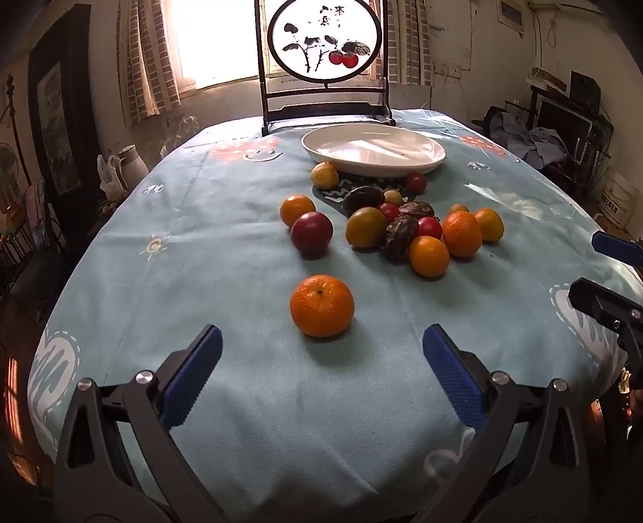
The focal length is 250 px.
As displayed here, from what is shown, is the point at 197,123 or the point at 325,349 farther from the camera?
the point at 197,123

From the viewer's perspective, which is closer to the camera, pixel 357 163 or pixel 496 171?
pixel 357 163

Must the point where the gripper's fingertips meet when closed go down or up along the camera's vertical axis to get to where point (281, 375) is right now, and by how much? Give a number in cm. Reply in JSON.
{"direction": "down", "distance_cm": 4.4}

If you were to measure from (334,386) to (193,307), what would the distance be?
135mm

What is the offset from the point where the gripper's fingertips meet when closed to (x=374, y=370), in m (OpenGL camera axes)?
(0.035, -0.040, -0.016)

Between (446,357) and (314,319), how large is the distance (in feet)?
0.293

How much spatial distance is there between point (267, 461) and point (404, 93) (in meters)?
1.468

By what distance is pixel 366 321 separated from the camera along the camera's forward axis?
178 mm

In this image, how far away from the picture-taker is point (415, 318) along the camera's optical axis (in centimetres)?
17.6

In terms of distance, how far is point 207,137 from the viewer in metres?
0.600

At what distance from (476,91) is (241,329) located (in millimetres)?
1707

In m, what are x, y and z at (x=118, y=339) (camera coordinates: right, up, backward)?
(-0.187, -0.077, -0.160)

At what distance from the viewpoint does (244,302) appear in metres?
0.195

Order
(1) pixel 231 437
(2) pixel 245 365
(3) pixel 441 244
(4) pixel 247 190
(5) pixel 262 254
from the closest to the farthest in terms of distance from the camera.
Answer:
(1) pixel 231 437
(2) pixel 245 365
(3) pixel 441 244
(5) pixel 262 254
(4) pixel 247 190

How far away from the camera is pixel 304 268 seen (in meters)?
0.223

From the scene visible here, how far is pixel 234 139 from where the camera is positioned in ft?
1.816

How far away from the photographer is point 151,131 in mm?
1024

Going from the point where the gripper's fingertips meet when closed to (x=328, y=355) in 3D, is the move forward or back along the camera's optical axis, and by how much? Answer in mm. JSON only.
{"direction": "forward", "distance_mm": 28}

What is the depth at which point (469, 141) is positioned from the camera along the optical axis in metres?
0.496

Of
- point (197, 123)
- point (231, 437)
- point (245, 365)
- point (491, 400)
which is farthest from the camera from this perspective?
point (197, 123)

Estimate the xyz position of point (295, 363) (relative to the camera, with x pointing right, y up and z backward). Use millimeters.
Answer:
(-18, -73, -155)

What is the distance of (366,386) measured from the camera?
139 mm

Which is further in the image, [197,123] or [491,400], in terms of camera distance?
[197,123]

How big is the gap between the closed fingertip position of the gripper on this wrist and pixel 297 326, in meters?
0.042

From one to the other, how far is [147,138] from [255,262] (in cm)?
141.1

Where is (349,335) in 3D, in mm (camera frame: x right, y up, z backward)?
(20, -58, -170)

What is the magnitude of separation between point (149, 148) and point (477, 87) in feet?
6.569
